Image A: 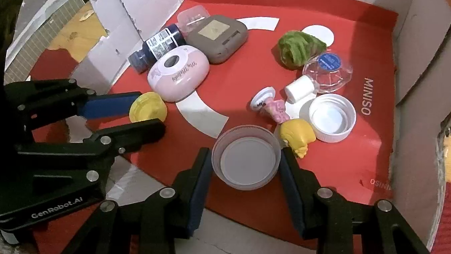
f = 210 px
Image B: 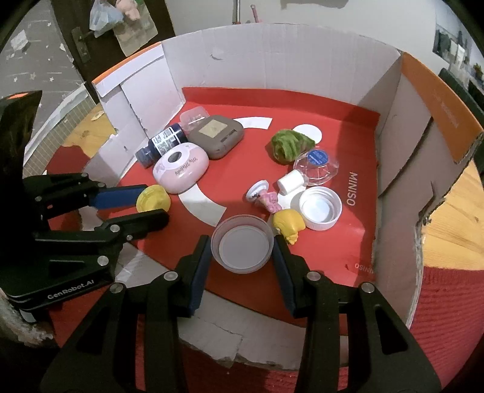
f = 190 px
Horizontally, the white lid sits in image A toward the right.
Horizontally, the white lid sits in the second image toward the right.
